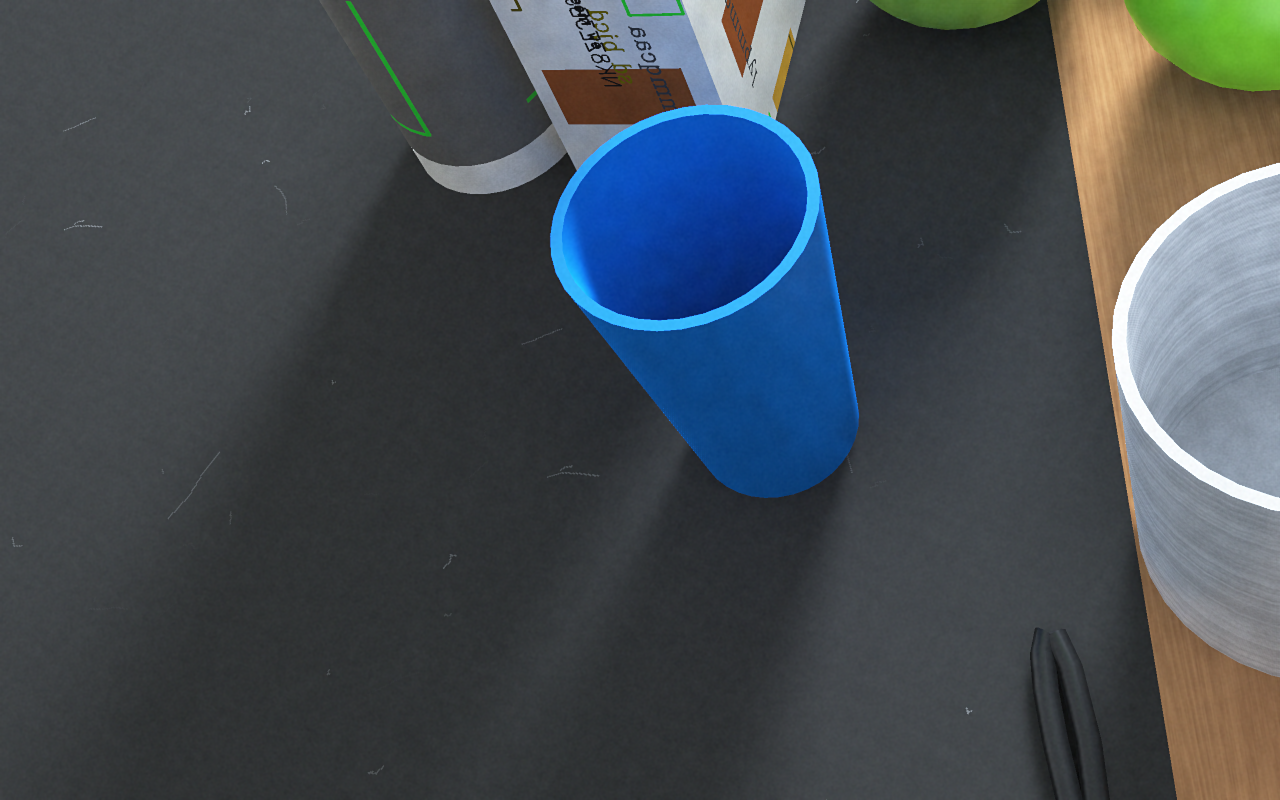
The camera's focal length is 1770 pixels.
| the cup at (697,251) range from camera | 47.8 centimeters |
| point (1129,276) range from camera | 39.7 centimeters |
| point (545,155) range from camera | 58.0 centimeters |
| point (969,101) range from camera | 54.8 centimeters |
